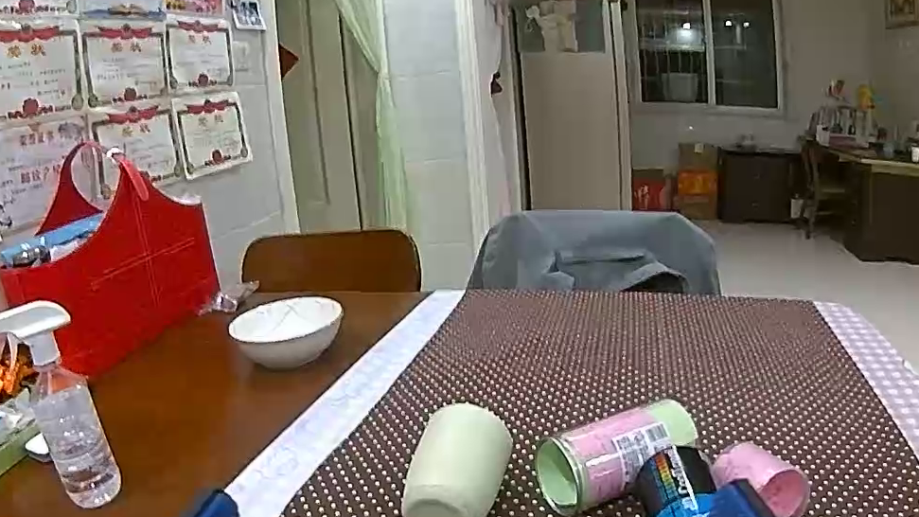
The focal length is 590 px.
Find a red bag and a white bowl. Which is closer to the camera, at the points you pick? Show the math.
Red bag: pixel (143, 271), depth: about 89.4 cm
White bowl: pixel (269, 339), depth: about 75.2 cm
Compare the depths: 75.2 < 89.4
Closer to the camera: white bowl
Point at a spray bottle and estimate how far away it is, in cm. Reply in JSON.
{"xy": [69, 425], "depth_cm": 47.4}
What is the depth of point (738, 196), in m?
4.498
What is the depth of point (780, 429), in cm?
53.7
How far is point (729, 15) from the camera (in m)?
4.272
